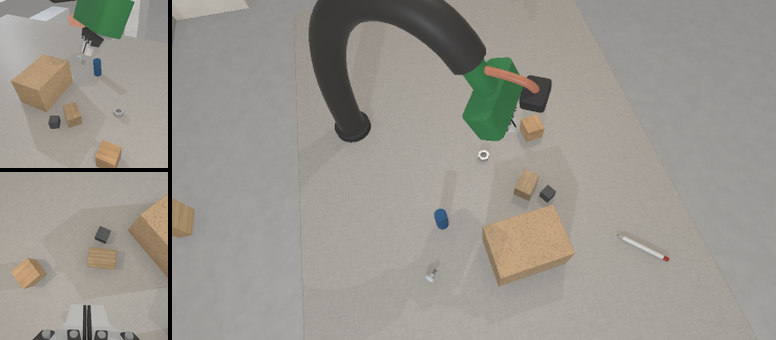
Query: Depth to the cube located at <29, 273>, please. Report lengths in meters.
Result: 0.286
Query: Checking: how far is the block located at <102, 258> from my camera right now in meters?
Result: 0.284
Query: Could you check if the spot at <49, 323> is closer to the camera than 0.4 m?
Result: yes
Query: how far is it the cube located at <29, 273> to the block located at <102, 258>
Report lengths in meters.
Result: 0.151
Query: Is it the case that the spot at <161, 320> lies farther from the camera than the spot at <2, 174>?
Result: no
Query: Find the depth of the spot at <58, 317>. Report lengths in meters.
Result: 0.316
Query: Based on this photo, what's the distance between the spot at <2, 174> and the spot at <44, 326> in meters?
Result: 0.392
